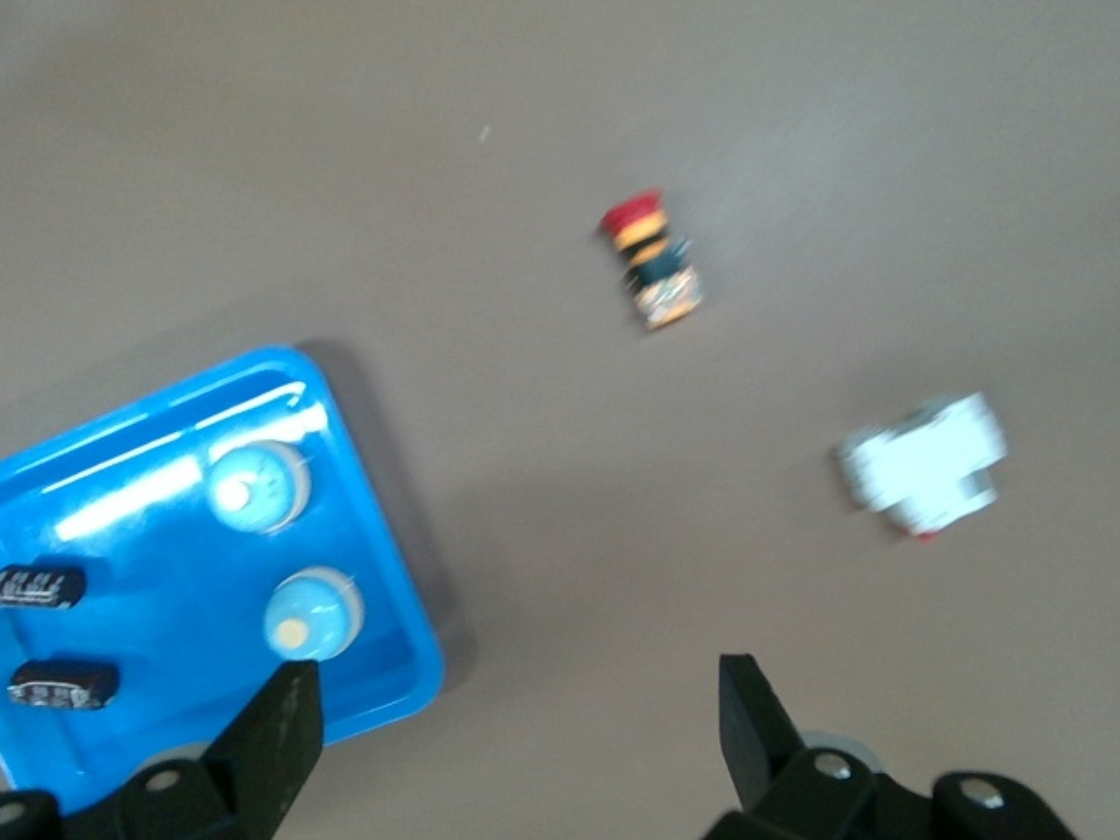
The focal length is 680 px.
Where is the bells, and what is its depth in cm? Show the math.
Pixel: (259, 485)
Endpoints: (248, 444), (269, 531)
Size in pixels = √((269 - 248)² + (531 - 444)²) = 89 px
Actual size ≈ 5.8 cm
Distance = focal length × actual size / size in pixels = 680 × 5.8 / 89 = 44.3 cm
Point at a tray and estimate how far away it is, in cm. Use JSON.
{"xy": [377, 527], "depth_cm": 43.7}
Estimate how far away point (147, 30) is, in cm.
44.8
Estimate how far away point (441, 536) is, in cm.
46.9
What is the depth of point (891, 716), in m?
0.459
